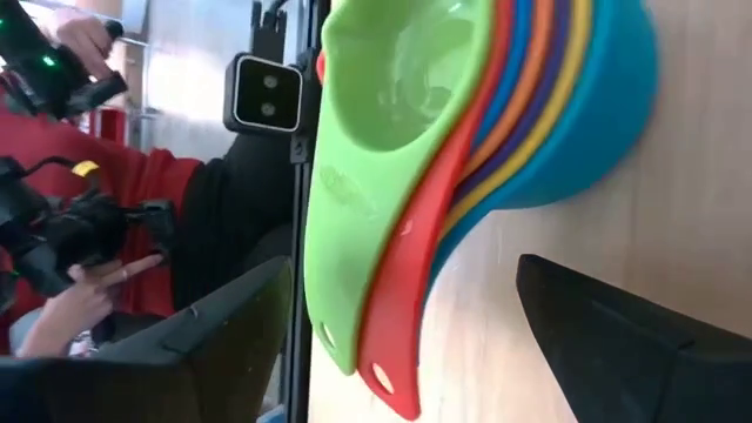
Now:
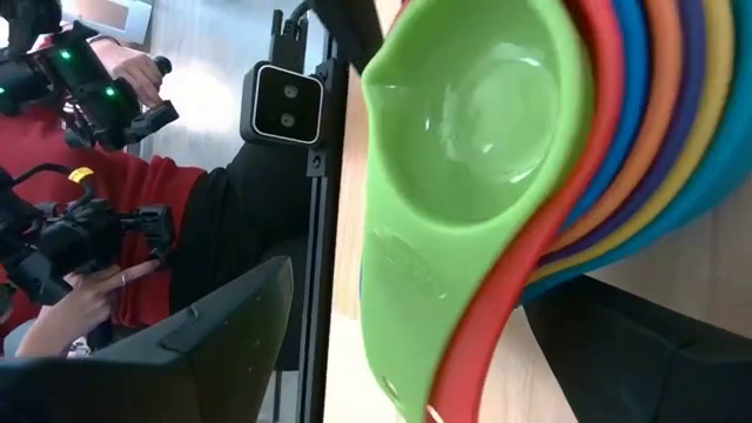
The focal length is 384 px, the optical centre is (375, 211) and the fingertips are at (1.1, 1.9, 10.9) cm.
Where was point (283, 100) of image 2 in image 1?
[263, 90]
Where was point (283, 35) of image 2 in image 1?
[263, 27]
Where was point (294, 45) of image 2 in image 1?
[273, 36]
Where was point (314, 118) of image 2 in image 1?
[294, 106]
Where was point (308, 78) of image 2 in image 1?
[287, 68]
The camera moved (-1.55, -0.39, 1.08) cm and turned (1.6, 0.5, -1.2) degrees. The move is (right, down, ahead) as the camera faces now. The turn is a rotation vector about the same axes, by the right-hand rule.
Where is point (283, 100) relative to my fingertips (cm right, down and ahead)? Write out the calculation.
Match in image 1: (263, 90)
Lens distortion: small
With the camera's turn undone = (263, 90) rotated by (-1.6, -0.5, 1.2) degrees = (263, 99)
Shift in x = 263 − 283 = -20 px
Pixels from centre = 263 − 375 = -112 px
Depth = (focal length × move right − pixels from centre × move ahead) ÷ shift = (384 × (-1.55) − (-112) × 1.08) ÷ (-20) = (-595.2 − (-120.96)) ÷ (-20) = -474.24 ÷ (-20) = 23.7 cm
Right of the camera = (x − centre x) × depth ÷ focal length = (283 − 375) × 23.7 ÷ 384 = -5.7 cm
Down from the camera = (y − centre y) × depth ÷ focal length = (100 − 211) × 23.7 ÷ 384 = -6.9 cm
From the fingertips = (right, down, depth) − fingertips = (-5.7, -6.9, 23.7) − (1.1, 1.9, 10.9) = (-6.8, -8.8, 12.8) cm
Is that point where the fingertips would close? no
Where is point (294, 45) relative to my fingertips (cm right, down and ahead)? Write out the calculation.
Match in image 1: (273, 36)
Lens distortion: small
With the camera's turn undone = (273, 36) rotated by (-1.6, -0.5, 1.2) degrees = (274, 46)
Shift in x = 274 − 294 = -20 px
Pixels from centre = 274 − 375 = -101 px
Depth = (focal length × move right − pixels from centre × move ahead) ÷ shift = (384 × (-1.55) − (-101) × 1.08) ÷ (-20) = (-595.2 − (-109.08)) ÷ (-20) = -486.12 ÷ (-20) = 24.3 cm
Right of the camera = (x − centre x) × depth ÷ focal length = (294 − 375) × 24.3 ÷ 384 = -5.1 cm
Down from the camera = (y − centre y) × depth ÷ focal length = (45 − 211) × 24.3 ÷ 384 = -10.5 cm
From the fingertips = (right, down, depth) − fingertips = (-5.1, -10.5, 24.3) − (1.1, 1.9, 10.9) = (-6.2, -12.4, 13.4) cm
Is that point where the fingertips would close? no
